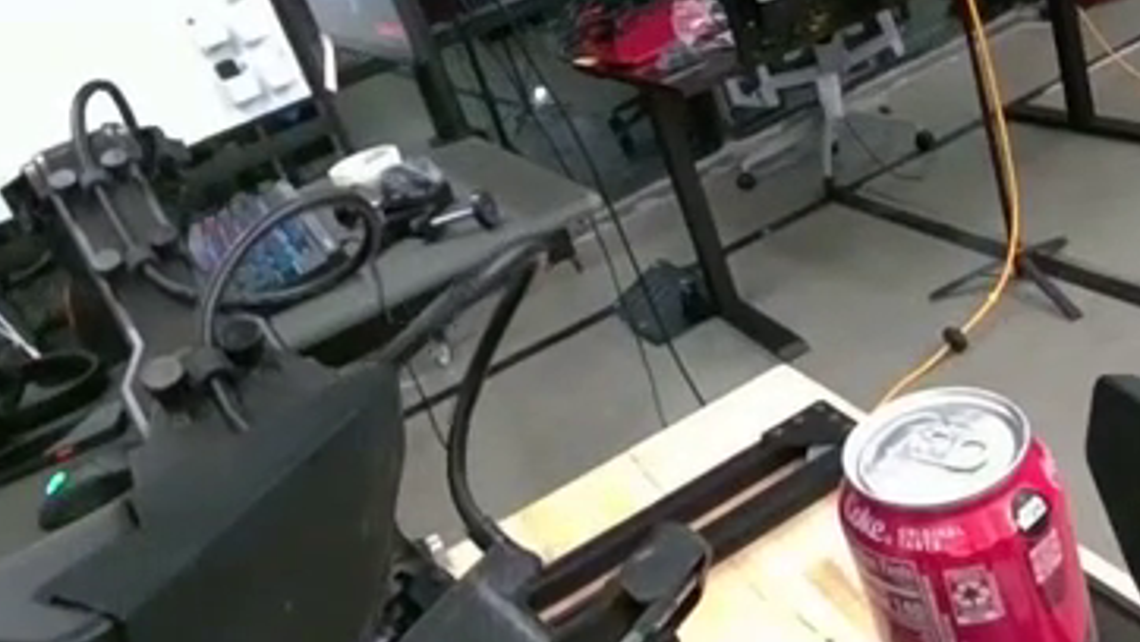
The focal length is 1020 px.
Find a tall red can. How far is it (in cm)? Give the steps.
Pixel: (952, 505)
Endpoints: (884, 635), (1081, 579)
Apparent size = √((1081 - 884)² + (635 - 579)²) = 205 px
Real size ≈ 5.8 cm
Depth = focal length × real size / apparent size = 1020 × 5.8 / 205 = 28.9 cm
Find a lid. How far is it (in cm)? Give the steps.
Pixel: (940, 445)
Endpoints: (845, 448), (1025, 448)
Apparent size = 1025 - 845 = 180 px
Real size ≈ 5.2 cm
Depth = focal length × real size / apparent size = 1020 × 5.2 / 180 = 29.5 cm
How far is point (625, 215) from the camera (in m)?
3.846
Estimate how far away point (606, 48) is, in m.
2.830
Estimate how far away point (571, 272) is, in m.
3.646
